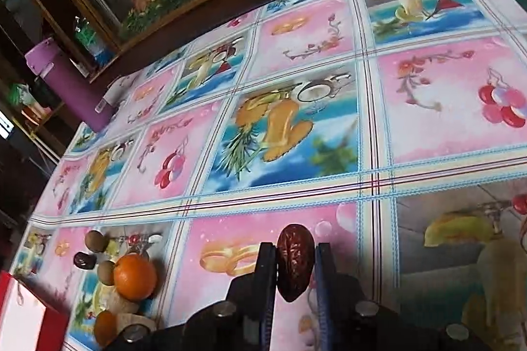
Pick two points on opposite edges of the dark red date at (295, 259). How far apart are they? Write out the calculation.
Real size ~ 3.2 cm
Edges: (295, 223), (297, 298)
Apparent size = sqrt((297 - 295)**2 + (298 - 223)**2) = 75 px
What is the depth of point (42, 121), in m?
1.398
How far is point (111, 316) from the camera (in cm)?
15.9
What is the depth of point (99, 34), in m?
1.121
